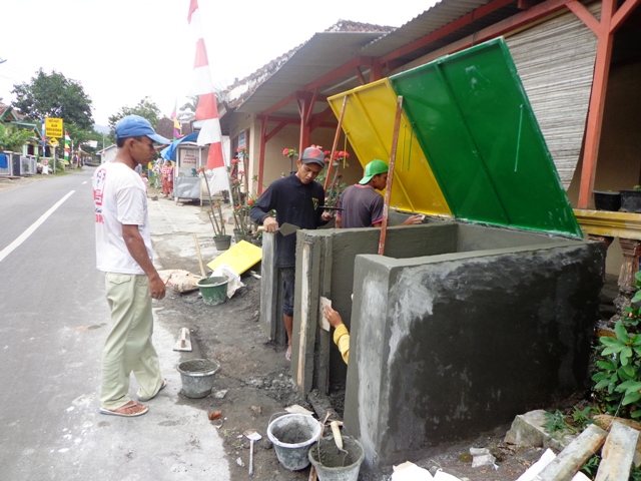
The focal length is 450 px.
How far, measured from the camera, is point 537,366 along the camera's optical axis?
2.84m

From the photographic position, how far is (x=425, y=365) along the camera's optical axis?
2420 millimetres

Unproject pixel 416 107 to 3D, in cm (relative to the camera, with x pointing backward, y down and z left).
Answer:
(-371, -110, -79)

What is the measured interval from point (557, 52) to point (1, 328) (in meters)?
5.72

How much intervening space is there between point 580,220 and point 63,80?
222 feet

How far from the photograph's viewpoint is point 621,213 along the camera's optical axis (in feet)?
9.73

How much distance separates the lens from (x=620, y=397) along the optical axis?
258 cm

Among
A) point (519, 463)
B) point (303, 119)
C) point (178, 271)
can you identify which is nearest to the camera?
point (519, 463)

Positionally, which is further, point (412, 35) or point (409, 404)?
point (412, 35)

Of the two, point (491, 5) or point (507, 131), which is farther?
point (491, 5)

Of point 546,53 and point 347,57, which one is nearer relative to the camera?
point 546,53

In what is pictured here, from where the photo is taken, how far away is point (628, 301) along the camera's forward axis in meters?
2.88

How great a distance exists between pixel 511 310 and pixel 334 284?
4.17 feet

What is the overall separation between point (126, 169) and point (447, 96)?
2.27m

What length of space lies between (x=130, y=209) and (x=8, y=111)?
44.6 m

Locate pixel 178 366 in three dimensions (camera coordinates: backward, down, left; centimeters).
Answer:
(-346, 97, 109)

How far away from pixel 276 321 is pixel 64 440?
218cm

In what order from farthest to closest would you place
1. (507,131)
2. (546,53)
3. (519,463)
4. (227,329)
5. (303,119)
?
1. (303,119)
2. (227,329)
3. (546,53)
4. (507,131)
5. (519,463)

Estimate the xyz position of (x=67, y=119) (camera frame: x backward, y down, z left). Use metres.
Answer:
(-58.72, -15.78, 33.07)

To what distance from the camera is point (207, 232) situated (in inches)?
446

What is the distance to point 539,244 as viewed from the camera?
3.18 meters

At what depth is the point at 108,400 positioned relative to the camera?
3.08m

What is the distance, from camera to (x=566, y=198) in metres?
2.93
